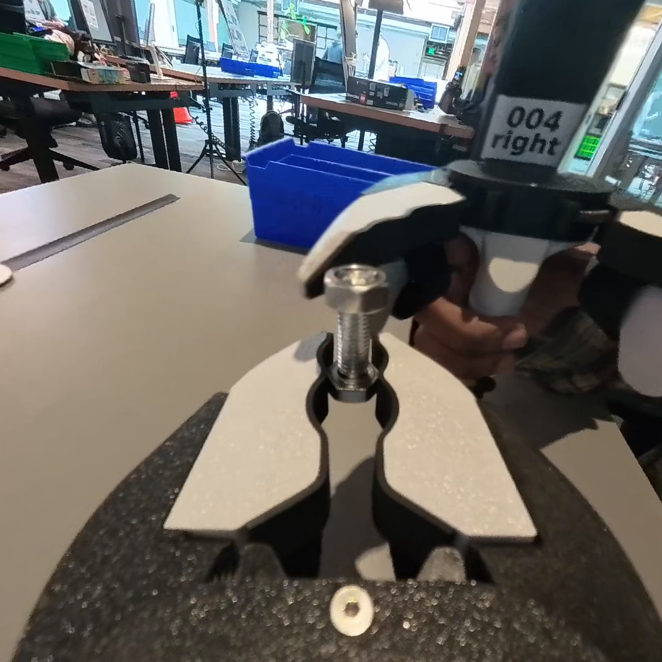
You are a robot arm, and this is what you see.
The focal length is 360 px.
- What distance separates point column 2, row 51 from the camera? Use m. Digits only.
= 1.89
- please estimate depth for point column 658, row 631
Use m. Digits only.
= 0.04
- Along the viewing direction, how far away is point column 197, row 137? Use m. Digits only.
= 4.80
